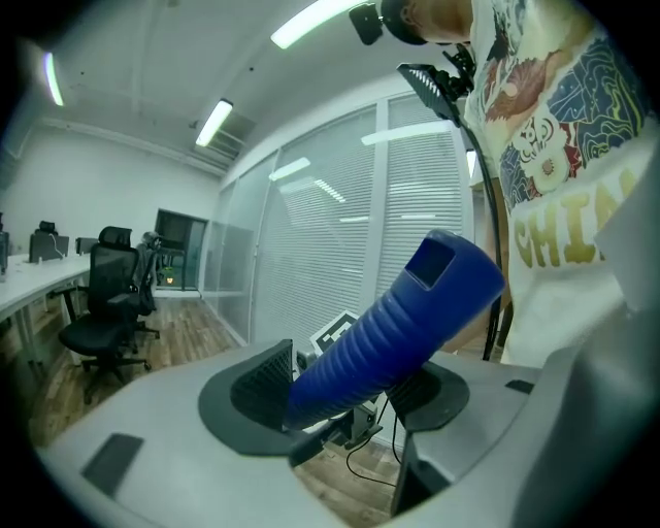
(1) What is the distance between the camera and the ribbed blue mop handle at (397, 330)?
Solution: Roughly 6.0 centimeters
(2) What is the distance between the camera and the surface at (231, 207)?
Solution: Roughly 222.2 centimeters
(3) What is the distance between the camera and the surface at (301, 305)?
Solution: Roughly 112.4 centimeters
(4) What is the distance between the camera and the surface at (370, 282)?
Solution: Roughly 84.2 centimeters
